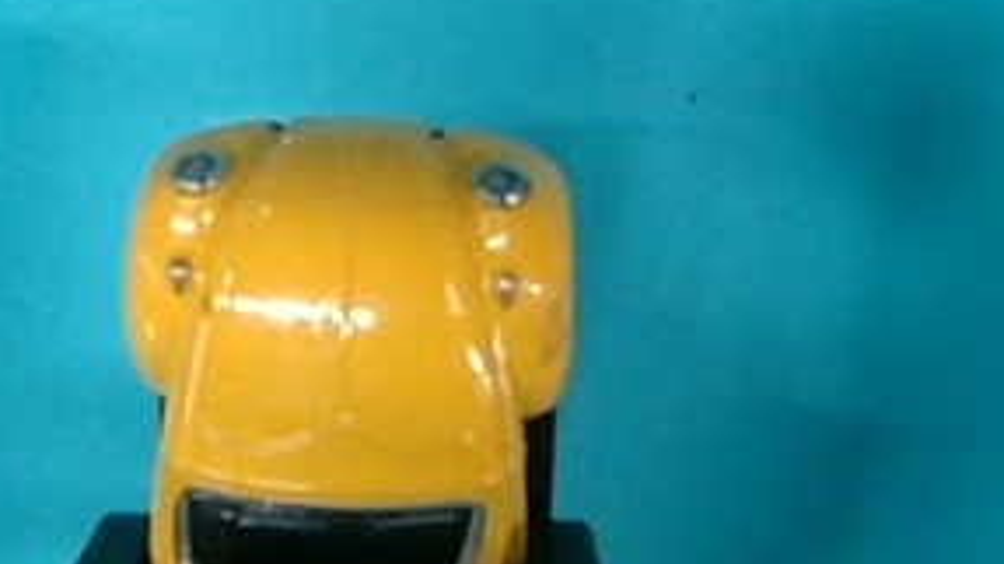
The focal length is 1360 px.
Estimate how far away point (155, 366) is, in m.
0.139
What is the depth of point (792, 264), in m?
0.229
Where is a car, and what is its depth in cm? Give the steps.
Position in the image: (341, 485)
Edge pixels: (148, 537), (536, 537)
Apparent span = 536 − 148 = 388 px
True span ≈ 3.9 cm
Depth = focal length × true span ÷ apparent span = 1360 × 3.9 ÷ 388 = 13.7 cm
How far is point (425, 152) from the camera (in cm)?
14.6
